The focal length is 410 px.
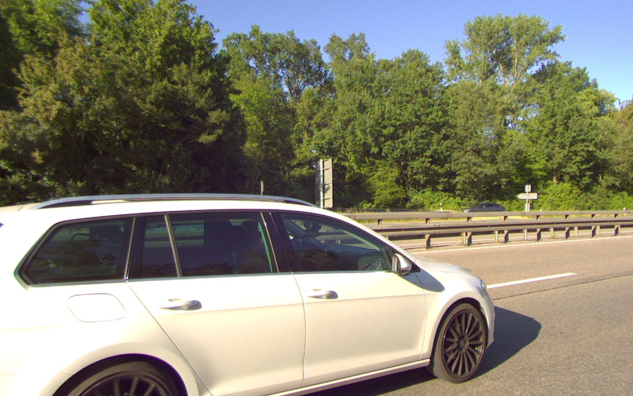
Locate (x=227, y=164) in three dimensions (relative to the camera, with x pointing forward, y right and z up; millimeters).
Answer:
(26298, -5768, 2045)

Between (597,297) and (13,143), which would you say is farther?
(13,143)

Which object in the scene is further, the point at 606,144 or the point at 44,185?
the point at 606,144

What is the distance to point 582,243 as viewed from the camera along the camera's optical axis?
13.2 metres

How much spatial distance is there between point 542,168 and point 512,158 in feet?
38.6

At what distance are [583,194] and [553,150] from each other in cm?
674

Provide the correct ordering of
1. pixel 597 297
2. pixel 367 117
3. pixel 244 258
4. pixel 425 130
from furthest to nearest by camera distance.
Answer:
pixel 425 130
pixel 367 117
pixel 597 297
pixel 244 258

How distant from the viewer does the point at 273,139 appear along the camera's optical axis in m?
66.0

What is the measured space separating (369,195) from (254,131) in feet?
55.2

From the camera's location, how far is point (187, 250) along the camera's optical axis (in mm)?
2368

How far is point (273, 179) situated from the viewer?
2808 centimetres

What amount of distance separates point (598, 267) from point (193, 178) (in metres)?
20.7

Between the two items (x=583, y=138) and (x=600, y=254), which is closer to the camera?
(x=600, y=254)

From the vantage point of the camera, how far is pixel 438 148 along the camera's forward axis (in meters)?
50.7

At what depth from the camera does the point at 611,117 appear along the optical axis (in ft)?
204

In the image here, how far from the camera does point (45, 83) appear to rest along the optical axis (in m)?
17.7

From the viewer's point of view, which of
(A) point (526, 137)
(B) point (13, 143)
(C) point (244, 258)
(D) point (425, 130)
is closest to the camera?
(C) point (244, 258)

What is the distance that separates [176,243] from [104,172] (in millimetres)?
22835

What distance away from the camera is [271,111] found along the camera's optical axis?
65404mm

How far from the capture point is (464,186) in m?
52.0

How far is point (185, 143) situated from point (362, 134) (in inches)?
1138

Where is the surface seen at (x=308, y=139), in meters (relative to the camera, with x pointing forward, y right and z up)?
(54.51, -1.14, 7.39)

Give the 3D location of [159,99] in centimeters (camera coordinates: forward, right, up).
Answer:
(2179, -846, 511)
